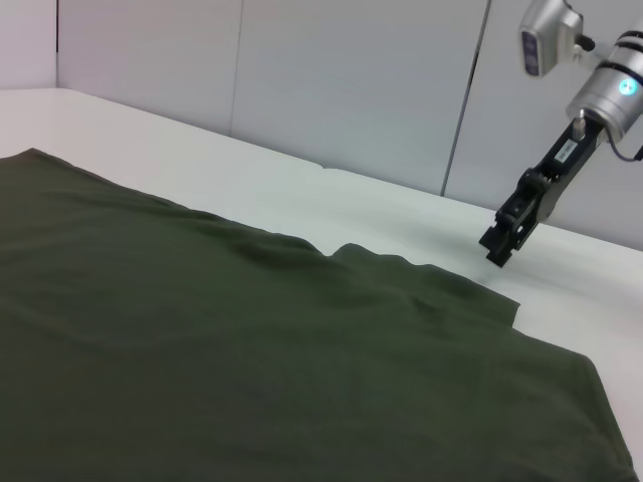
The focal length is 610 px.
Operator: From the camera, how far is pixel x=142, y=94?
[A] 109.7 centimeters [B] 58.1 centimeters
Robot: [A]
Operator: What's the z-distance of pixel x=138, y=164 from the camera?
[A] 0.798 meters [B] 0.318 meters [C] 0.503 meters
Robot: [A]
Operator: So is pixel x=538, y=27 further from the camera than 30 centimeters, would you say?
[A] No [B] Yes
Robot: [B]
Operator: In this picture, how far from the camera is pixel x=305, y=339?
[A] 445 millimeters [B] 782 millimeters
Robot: [A]
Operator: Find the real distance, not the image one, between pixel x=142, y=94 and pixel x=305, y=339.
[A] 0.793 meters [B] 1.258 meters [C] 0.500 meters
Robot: [A]
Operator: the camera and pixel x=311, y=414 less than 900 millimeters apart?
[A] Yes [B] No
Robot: [A]
